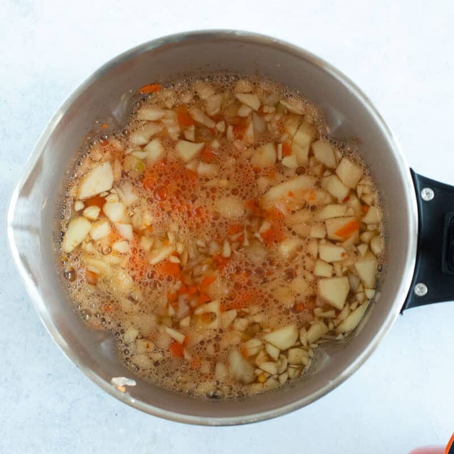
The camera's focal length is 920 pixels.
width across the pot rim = 16.0 cm
